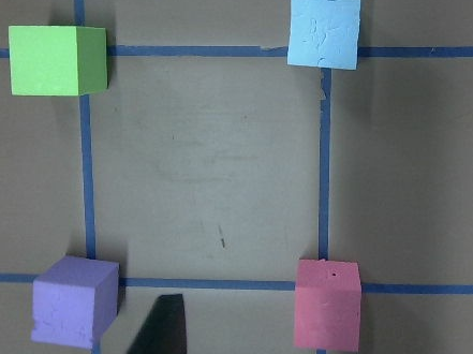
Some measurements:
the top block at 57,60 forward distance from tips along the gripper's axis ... 11.0 inches
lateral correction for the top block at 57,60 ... left
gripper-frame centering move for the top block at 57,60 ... 8.6 inches to the left, then 3.2 inches up
